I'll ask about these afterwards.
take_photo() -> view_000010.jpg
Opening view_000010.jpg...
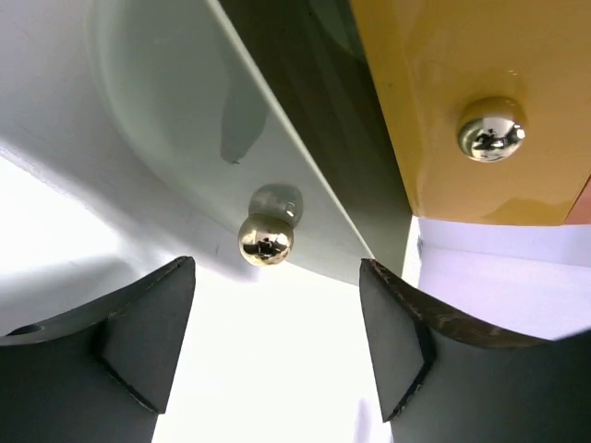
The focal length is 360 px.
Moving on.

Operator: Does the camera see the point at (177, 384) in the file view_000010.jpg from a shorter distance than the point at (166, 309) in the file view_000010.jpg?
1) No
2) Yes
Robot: 1) No
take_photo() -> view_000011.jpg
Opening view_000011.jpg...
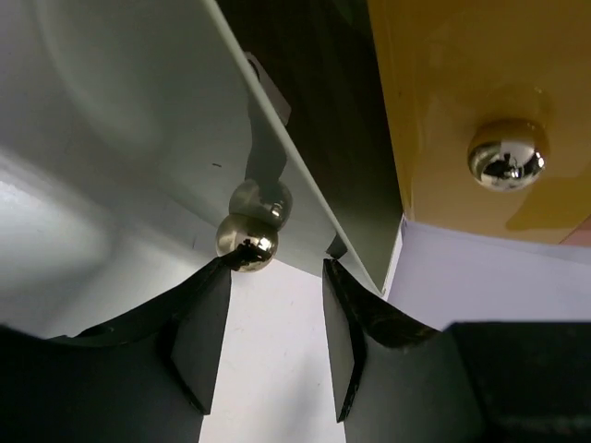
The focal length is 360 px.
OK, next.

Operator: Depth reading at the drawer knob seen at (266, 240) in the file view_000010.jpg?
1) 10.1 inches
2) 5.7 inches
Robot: 2) 5.7 inches
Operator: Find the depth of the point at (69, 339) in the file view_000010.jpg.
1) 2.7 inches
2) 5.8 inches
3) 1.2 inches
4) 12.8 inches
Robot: 1) 2.7 inches
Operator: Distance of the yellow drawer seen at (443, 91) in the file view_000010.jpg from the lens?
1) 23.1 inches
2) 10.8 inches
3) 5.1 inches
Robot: 3) 5.1 inches
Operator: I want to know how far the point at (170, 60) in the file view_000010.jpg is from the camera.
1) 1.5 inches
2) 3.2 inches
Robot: 2) 3.2 inches
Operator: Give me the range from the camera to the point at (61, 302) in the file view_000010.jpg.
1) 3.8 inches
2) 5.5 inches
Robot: 2) 5.5 inches
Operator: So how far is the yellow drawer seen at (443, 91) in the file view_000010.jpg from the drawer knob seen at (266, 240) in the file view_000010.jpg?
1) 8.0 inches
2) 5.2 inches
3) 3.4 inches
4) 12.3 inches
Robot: 3) 3.4 inches
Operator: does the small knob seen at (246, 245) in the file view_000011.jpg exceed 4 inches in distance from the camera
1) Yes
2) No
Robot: 1) Yes
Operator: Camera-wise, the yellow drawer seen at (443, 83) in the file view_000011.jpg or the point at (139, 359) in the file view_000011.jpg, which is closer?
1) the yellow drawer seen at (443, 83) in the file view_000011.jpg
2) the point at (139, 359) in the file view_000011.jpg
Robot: 2) the point at (139, 359) in the file view_000011.jpg
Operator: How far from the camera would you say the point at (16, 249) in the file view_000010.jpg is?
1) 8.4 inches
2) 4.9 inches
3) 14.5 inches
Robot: 2) 4.9 inches
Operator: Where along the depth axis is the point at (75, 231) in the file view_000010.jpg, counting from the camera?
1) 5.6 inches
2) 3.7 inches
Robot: 1) 5.6 inches
